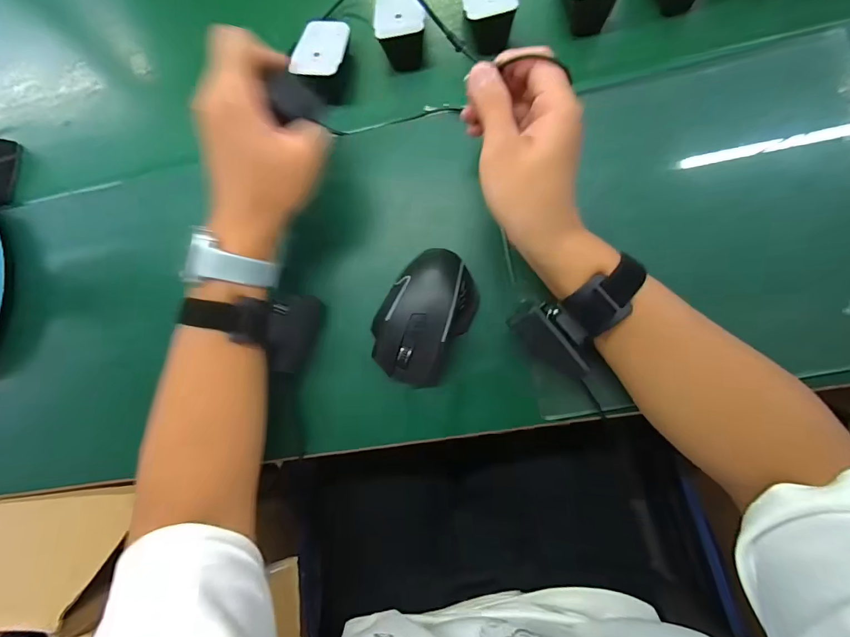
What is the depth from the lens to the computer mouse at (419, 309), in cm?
35.2
